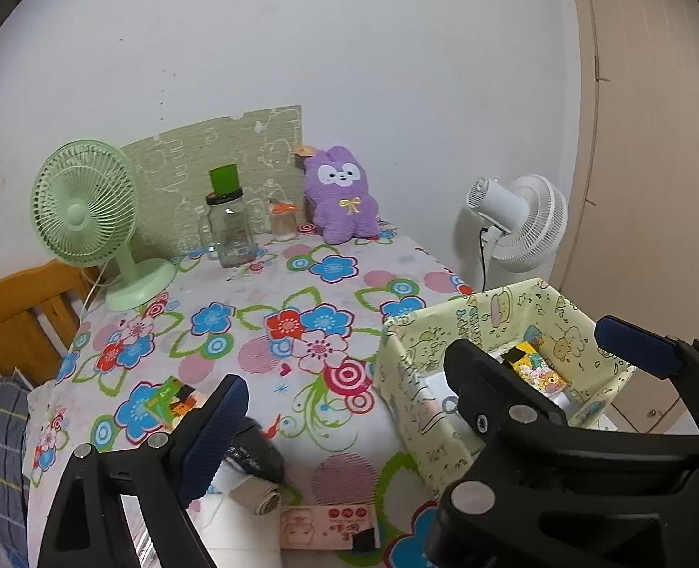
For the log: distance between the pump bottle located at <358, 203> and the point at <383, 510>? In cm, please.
I can't find the pump bottle in this picture.
what is distance between the point at <458, 112> and the point at <199, 143>
In cm, please.
The segment joining the point at <458, 112> and the point at <199, 143> has a length of 66.2 centimetres.
The point at <338, 143> is how far from the camera? In cm, please.
From the lens, the point at <338, 143> is about 64.6 centimetres away.
What's the camera's distance to the pink card? In cm, please.
The camera sees the pink card at a depth of 17.3 centimetres.
